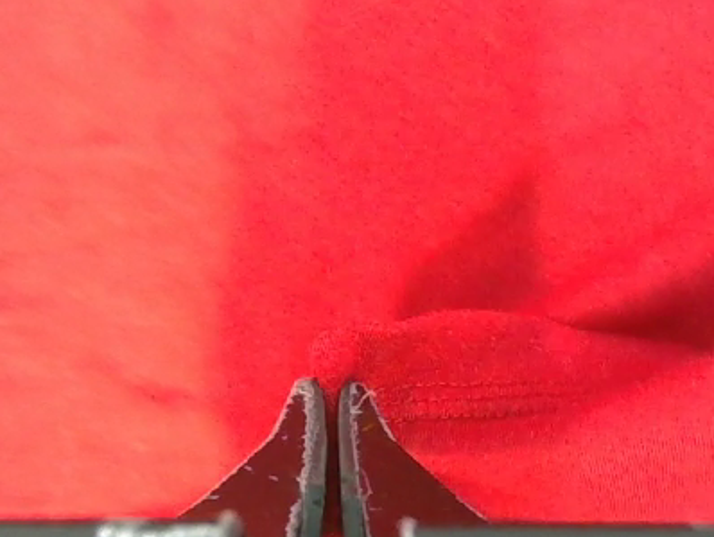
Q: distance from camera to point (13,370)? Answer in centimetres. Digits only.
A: 20.2
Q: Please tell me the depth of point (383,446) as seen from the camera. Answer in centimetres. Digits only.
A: 10.8
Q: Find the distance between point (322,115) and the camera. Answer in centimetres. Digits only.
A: 19.1
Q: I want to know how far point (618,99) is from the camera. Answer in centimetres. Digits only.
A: 18.3
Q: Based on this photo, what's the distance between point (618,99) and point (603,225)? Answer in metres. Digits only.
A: 0.032
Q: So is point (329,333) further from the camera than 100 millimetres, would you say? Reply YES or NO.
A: YES
